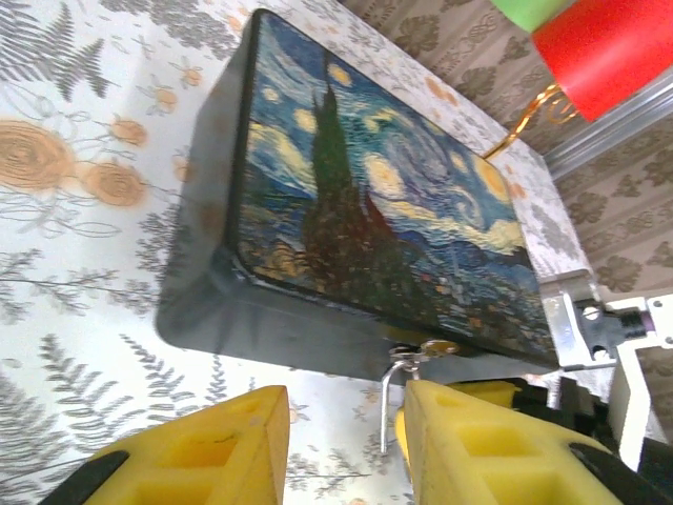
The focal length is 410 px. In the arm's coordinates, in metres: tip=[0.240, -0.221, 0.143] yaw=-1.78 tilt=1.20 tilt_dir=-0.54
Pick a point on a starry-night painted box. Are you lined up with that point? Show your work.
Starry-night painted box: pixel (349, 230)
Going straight down, the gripper lands at: (156, 470)
Offset right in the image ≈ 0.035 m
Offset up in the image ≈ 0.093 m
Image right, in the arm's axes = (cos(yaw), sin(yaw)) = (cos(-1.78), sin(-1.78)) = (-0.208, -0.978)
Image up, in the arm's axes = (-sin(yaw), cos(yaw)) = (0.978, -0.208)
Move = offset right · image right + offset up · image up = 0.035 · (-0.208, -0.978) + 0.093 · (0.978, -0.208) = (0.084, -0.054) m
Target = tip + move = (0.240, -0.221) + (0.084, -0.054) = (0.324, -0.275) m
Length of the move = √(0.084² + (-0.054)²) = 0.100 m
Lined up (within 0.02 m)? 0.100 ≥ 0.02, so no
